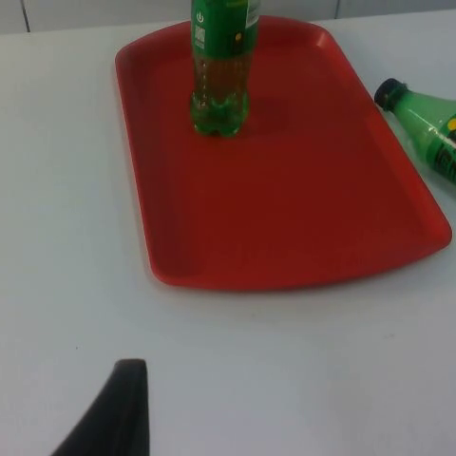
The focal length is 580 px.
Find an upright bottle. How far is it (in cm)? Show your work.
Location: (218, 66)
Edges: (194, 68), (249, 68)
Span in pixels = 249 - 194 = 55 px
Real span ≈ 5.0 cm
Distance = focal length · real span / span in pixels = 580 · 5.0 / 55 = 52.7 cm
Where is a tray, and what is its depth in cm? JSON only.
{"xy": [283, 218], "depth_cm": 51.8}
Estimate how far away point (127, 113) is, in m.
0.603
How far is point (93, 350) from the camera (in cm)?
44.0
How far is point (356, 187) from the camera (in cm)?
54.1
